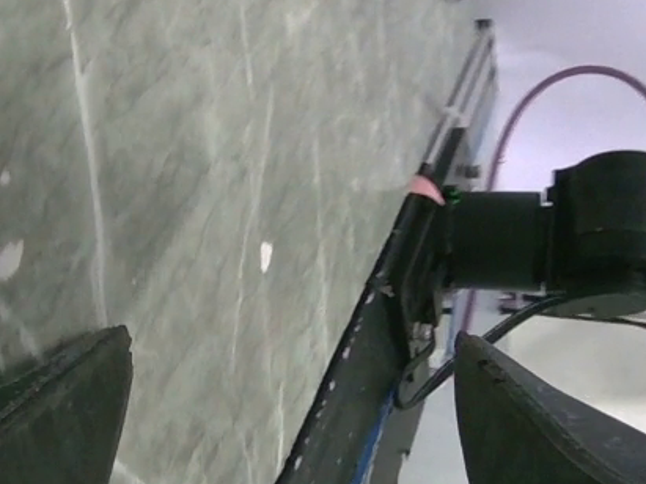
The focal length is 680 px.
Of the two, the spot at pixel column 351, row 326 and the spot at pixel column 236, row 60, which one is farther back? spot at pixel column 351, row 326
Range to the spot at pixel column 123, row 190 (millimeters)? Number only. 157
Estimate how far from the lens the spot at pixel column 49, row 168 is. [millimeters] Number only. 135
